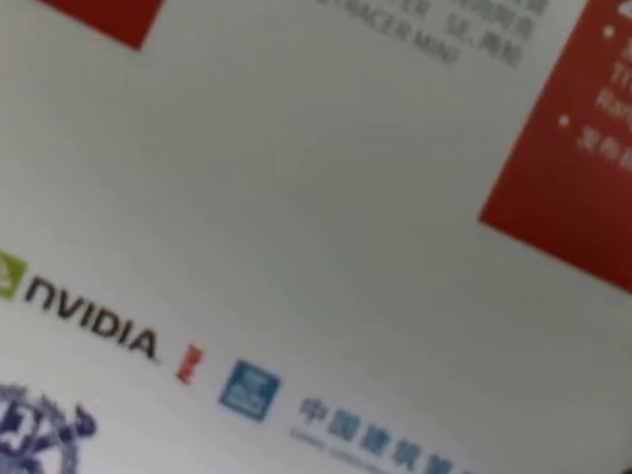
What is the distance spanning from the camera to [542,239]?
12.3 cm

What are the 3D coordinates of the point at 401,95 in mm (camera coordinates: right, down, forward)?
(10, -17, 123)

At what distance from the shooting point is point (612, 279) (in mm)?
123

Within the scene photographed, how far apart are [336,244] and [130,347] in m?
0.03

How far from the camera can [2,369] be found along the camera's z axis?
12.0cm

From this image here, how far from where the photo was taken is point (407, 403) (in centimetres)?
12.1

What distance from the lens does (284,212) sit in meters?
0.12

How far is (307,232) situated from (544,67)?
3.5 cm

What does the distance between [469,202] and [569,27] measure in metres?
0.02

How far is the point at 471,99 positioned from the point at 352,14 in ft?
0.06

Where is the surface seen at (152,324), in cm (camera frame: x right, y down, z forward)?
(-2.0, 1.1, 12.0)

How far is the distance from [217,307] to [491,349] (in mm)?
33

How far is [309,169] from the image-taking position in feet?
0.40

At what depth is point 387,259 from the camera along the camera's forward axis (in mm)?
122

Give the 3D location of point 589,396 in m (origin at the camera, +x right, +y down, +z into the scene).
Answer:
(0.033, 0.019, 0.122)

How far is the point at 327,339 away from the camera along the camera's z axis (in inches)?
4.76

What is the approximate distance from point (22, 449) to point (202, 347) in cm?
2.5

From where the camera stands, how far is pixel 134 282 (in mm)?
121
